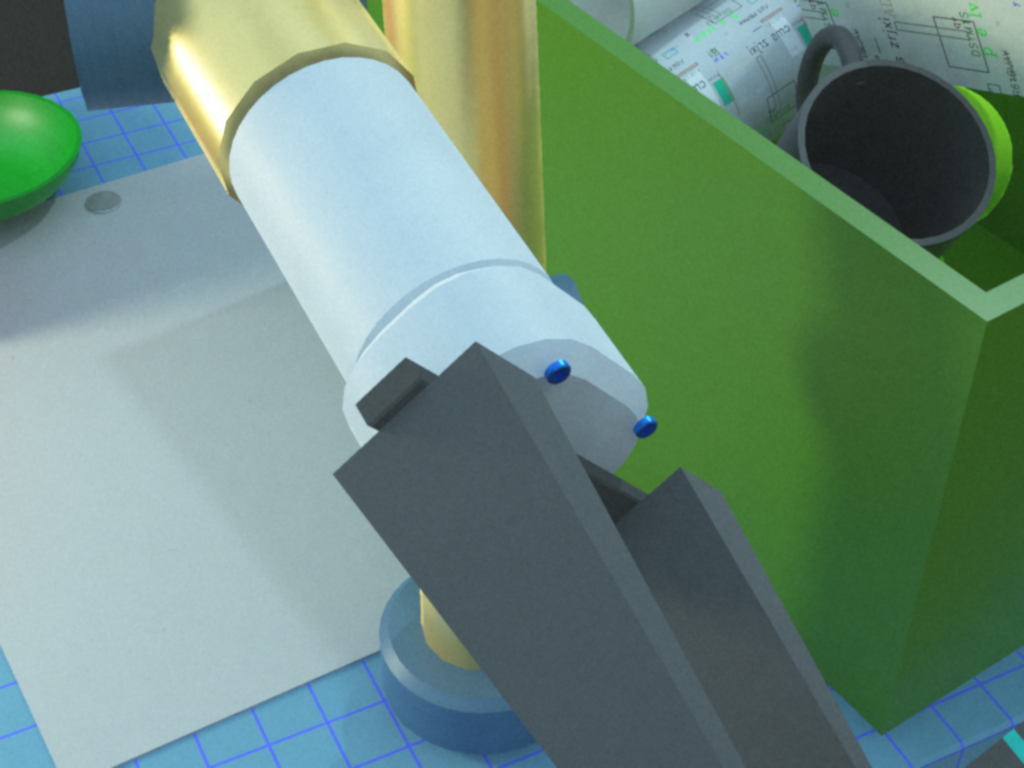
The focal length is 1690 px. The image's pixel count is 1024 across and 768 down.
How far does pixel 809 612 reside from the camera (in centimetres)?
70.2

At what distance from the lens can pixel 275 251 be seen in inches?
14.07

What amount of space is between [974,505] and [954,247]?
1.133ft

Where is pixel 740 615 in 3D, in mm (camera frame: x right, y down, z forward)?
(43, 44, 320)

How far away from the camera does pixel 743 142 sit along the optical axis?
2.036 ft

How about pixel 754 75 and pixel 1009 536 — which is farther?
pixel 754 75

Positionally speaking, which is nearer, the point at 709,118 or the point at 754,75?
the point at 709,118

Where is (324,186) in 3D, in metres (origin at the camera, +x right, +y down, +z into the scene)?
(-0.038, -0.040, 0.343)

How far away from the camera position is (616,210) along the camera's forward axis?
708 mm

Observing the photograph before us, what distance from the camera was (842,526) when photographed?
658 millimetres

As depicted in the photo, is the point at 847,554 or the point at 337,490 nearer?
the point at 847,554

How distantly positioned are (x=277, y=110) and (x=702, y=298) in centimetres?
34.6

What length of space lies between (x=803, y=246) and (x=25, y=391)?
1.383 ft

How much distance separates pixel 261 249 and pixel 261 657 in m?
0.29

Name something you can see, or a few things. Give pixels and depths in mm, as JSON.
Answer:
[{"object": "coin", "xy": [103, 202], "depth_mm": 959}]

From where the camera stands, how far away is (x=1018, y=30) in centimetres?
69.2

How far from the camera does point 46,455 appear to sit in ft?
2.65

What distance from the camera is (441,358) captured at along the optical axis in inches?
12.04
